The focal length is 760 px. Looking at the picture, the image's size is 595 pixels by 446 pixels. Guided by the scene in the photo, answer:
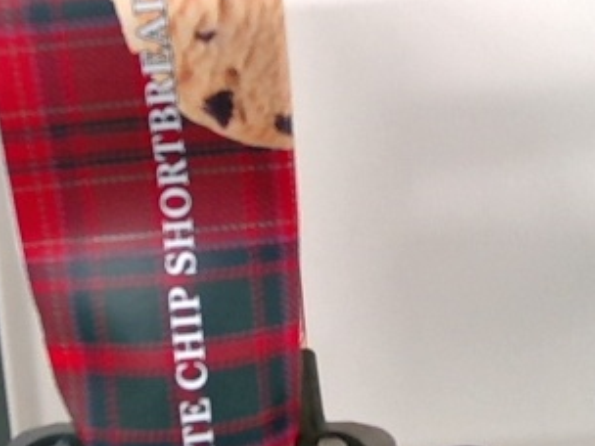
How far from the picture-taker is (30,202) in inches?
3.77

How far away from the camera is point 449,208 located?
1.110ft

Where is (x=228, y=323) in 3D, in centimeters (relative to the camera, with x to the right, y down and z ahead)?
(-0.9, 1.3, 10.1)

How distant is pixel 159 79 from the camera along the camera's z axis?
89mm

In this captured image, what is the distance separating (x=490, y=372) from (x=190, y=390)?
0.948ft

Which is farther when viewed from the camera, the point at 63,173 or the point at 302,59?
the point at 302,59

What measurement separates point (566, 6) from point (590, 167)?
72 millimetres

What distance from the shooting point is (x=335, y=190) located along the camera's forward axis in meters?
0.33

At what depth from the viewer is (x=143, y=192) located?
9.4 cm

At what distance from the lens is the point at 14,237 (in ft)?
1.05

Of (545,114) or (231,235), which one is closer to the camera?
(231,235)

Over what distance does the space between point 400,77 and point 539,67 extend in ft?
0.20

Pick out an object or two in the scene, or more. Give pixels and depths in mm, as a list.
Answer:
- red cookie box [149,241]: 96 mm

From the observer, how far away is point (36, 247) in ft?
0.32

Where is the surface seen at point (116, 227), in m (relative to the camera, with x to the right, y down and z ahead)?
(-0.023, 0.001, 0.096)

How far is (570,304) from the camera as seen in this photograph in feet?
1.19

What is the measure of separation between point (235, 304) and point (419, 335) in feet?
0.88

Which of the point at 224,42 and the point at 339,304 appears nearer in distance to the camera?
the point at 224,42
